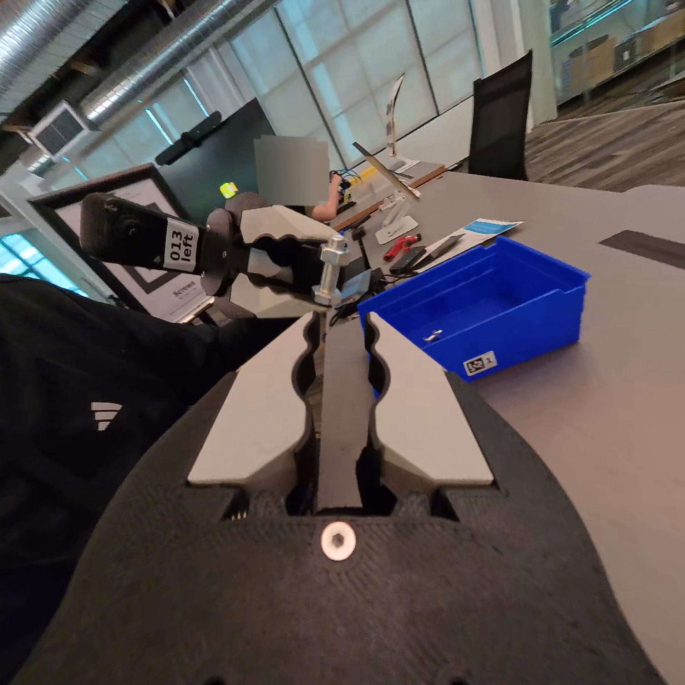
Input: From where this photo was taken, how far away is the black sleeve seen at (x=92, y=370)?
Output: 30.3 cm
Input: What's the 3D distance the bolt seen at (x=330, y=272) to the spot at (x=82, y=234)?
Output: 17.2 cm
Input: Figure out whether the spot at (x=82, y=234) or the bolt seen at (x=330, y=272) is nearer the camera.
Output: the bolt seen at (x=330, y=272)
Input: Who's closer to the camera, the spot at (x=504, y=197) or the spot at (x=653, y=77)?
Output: the spot at (x=504, y=197)
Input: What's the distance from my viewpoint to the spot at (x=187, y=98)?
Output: 402.4 cm
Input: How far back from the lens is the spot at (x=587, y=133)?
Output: 296.3 cm
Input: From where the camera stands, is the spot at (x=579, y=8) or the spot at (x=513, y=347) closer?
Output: the spot at (x=513, y=347)
